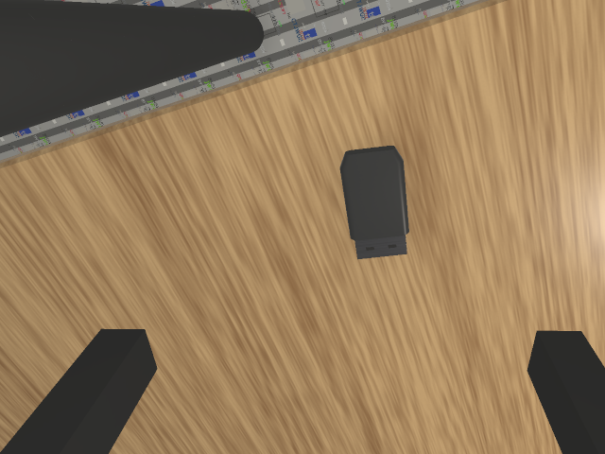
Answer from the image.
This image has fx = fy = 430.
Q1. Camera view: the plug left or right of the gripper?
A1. right

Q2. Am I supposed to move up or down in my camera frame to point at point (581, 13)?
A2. up

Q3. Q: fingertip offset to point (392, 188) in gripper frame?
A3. right by 17 mm / up by 8 mm / forward by 87 mm

